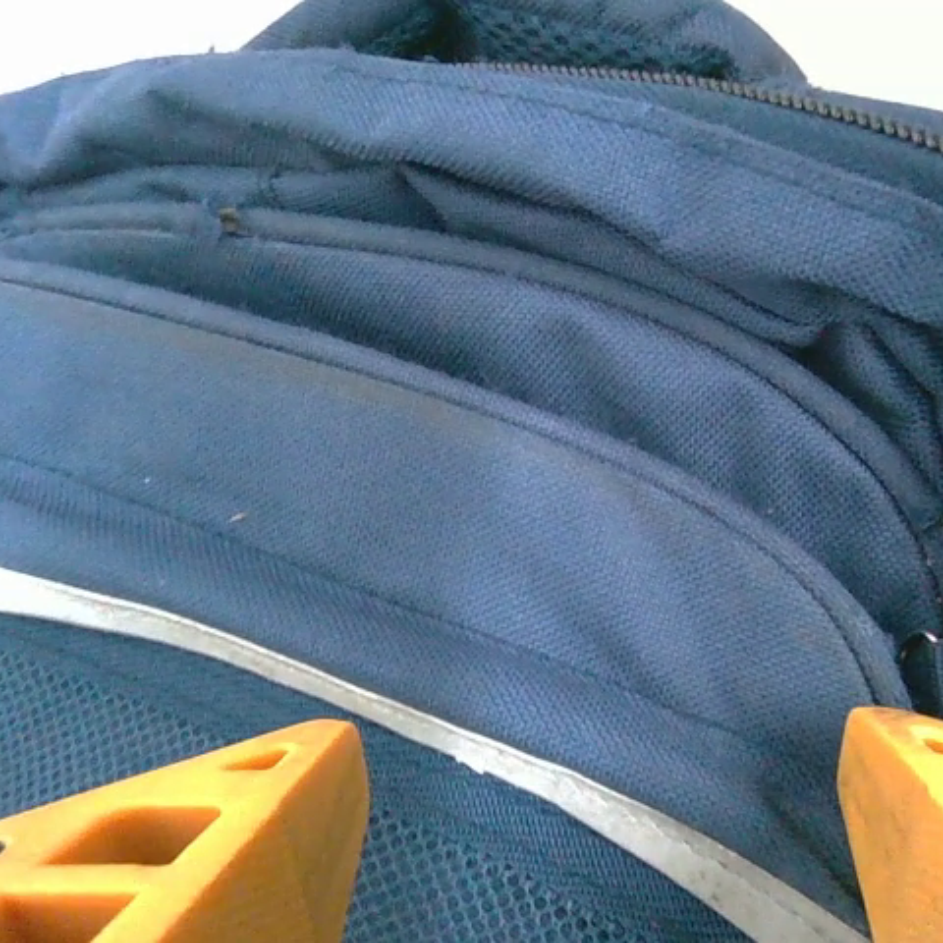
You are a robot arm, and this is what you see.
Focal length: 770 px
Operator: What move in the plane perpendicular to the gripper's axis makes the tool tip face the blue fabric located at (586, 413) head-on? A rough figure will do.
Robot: Left by 0 centimetres, then up by 3 centimetres
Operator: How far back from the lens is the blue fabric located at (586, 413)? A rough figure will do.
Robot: 11 centimetres
